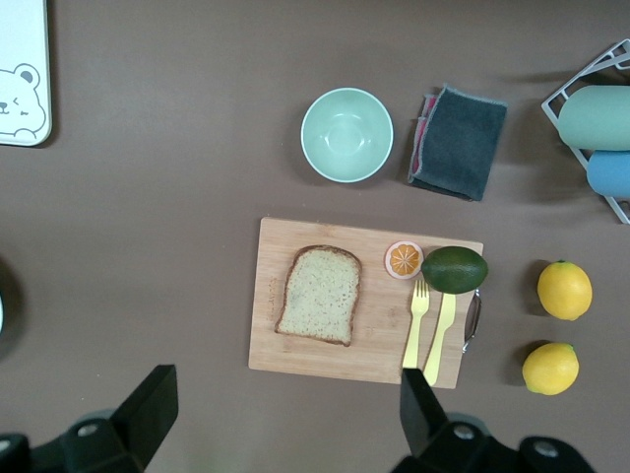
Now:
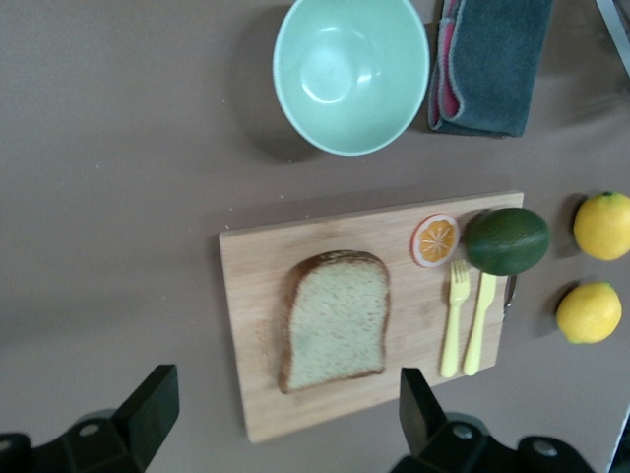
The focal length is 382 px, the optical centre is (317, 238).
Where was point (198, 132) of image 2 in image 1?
[264, 158]
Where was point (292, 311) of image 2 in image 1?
[291, 274]
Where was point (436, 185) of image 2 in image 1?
[412, 223]
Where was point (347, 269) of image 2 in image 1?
[332, 257]
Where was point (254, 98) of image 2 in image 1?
[298, 145]
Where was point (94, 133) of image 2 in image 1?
[215, 149]
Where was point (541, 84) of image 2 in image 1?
[507, 169]
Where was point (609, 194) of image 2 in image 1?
[562, 262]
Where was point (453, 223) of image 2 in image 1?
[418, 250]
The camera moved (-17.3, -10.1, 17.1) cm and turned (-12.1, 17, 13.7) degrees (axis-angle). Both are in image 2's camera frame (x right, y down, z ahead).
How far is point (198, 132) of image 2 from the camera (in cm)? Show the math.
Same point in image 1: (264, 158)
Lens distortion: small
With the camera's turn undone = (264, 158) rotated by (12.1, -17, -13.7) degrees = (99, 88)
Disparity in x = 99 - 198 = -99 px
Pixels from centre = 99 - 317 = -218 px
Depth = (focal length * move right - pixels from centre * move ahead) / disparity = (382 * (-17.3) - (-218) * 17.1) / (-99) = (-6608.6 - (-3727.8)) / (-99) = -2880.8 / (-99) = 29.1 cm
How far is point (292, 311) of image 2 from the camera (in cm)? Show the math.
Same point in image 1: (291, 274)
Lens distortion: small
With the camera's turn undone = (291, 274) rotated by (12.1, -17, -13.7) degrees = (172, 213)
Disparity in x = 172 - 292 = -120 px
Pixels from centre = 172 - 317 = -145 px
Depth = (focal length * move right - pixels from centre * move ahead) / disparity = (382 * (-17.3) - (-145) * 17.1) / (-120) = (-6608.6 - (-2479.5)) / (-120) = -4129.1 / (-120) = 34.4 cm
